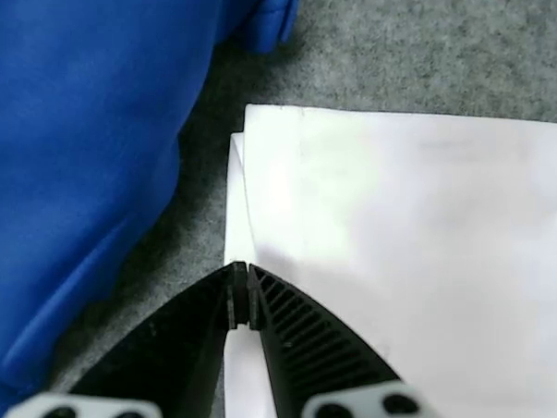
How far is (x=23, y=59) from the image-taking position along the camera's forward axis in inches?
3.38

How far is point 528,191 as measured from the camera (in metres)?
0.143

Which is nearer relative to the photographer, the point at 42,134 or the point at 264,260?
the point at 42,134

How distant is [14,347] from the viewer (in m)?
0.102

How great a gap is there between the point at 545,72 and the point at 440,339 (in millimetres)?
100

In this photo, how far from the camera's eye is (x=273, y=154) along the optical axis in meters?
0.137

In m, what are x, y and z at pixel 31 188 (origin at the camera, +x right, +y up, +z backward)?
(-0.057, 0.005, -0.095)

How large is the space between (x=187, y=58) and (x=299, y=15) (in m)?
0.061

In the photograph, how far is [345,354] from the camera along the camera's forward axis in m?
0.089

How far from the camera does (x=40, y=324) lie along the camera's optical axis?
10.2cm

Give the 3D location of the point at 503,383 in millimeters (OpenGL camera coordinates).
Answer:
(73, -56, -139)

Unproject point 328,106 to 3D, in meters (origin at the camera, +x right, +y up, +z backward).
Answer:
(0.017, 0.035, -0.143)

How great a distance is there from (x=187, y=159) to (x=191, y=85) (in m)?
0.038

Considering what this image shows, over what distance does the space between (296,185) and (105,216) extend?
62 millimetres

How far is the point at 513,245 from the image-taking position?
14.2 centimetres

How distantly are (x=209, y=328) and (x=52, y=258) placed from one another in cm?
4.1

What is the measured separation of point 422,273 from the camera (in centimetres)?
13.9

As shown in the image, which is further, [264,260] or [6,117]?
[264,260]

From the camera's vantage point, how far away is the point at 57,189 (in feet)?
0.311

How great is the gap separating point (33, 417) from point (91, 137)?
0.182ft

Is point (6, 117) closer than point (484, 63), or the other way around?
point (6, 117)
